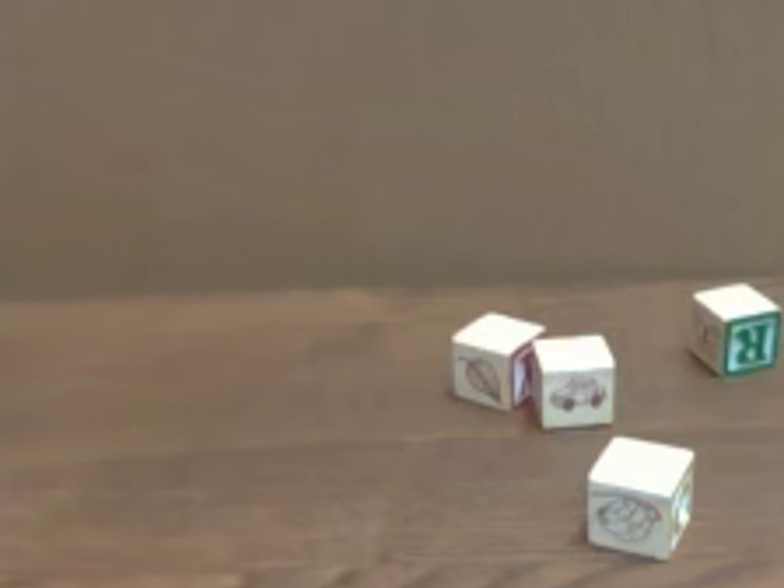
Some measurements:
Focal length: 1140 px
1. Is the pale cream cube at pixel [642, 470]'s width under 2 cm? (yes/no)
No.
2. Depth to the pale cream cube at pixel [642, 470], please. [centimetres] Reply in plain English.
Roughly 39.6 cm from the viewpoint.
